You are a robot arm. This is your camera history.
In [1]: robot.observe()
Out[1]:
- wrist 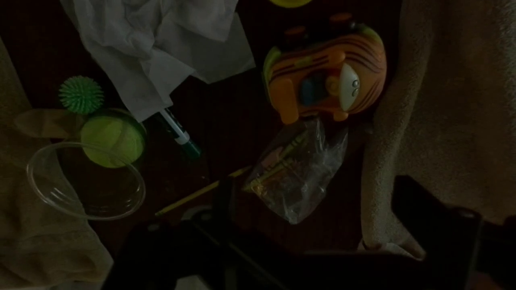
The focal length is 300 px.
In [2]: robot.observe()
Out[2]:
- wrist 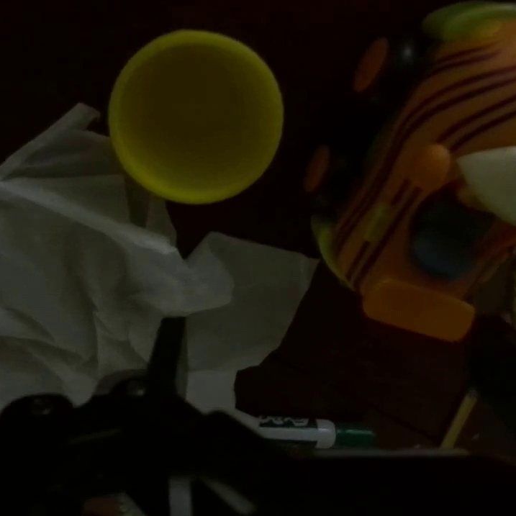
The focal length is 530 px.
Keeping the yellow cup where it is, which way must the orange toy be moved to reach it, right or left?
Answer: left
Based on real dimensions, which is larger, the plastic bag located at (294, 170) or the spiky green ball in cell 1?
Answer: plastic bag
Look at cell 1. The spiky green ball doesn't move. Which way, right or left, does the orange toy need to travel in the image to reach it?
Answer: left
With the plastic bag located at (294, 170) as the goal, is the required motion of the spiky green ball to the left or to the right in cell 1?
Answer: right
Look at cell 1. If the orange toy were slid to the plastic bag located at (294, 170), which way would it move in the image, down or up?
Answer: down
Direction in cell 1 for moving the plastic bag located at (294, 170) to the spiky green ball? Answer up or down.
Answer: up
